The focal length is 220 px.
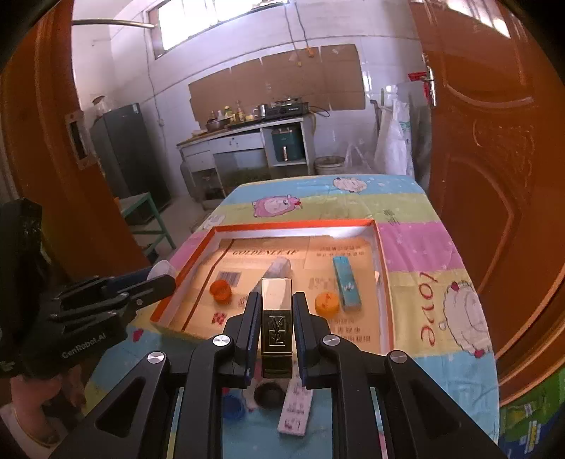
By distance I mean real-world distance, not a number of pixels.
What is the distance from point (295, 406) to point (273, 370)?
108 mm

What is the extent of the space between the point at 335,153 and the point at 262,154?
0.698m

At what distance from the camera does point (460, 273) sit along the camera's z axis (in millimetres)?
235

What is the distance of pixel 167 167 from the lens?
254.0cm

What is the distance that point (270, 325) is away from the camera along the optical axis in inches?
3.87

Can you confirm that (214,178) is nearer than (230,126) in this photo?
No

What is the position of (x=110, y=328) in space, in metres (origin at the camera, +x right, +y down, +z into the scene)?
(-0.098, 0.051, 0.091)

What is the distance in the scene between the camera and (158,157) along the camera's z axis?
2439 millimetres

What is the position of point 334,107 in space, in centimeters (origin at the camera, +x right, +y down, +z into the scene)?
(50.5, -121.6, 165.7)

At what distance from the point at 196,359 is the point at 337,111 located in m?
2.087

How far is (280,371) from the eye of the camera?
9.6 centimetres

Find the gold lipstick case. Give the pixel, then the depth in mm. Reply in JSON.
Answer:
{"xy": [277, 325], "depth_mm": 98}

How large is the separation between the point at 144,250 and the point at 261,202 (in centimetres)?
142.5

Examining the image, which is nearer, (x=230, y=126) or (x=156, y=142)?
(x=230, y=126)

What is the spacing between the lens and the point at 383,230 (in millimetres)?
352

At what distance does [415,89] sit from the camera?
1.271m

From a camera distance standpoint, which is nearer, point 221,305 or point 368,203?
point 221,305

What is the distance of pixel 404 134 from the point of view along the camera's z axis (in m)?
1.053
